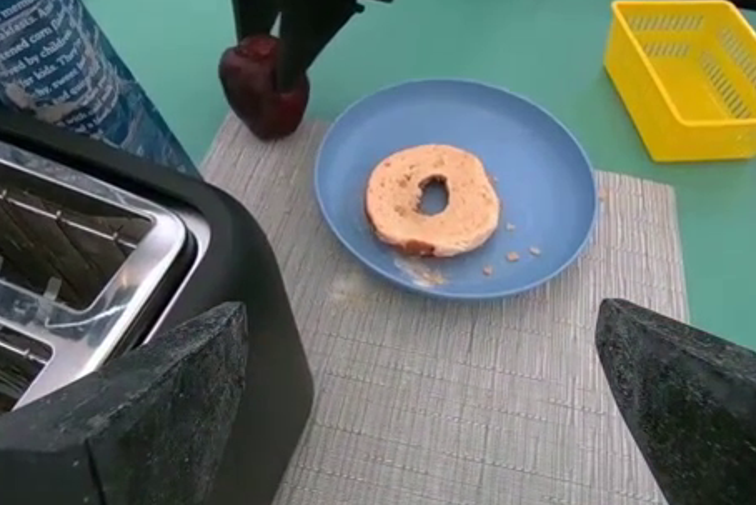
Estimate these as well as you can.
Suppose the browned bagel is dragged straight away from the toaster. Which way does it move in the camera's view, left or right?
Right.
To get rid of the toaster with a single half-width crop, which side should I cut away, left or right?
Left.
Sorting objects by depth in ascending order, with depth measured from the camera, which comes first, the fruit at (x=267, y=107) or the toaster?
The toaster.
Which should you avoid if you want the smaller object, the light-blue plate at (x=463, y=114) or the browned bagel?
The light-blue plate.
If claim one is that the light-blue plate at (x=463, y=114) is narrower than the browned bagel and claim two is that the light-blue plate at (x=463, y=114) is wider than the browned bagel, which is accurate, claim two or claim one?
Claim two.
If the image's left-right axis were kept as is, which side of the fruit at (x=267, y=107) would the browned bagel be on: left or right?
Right.
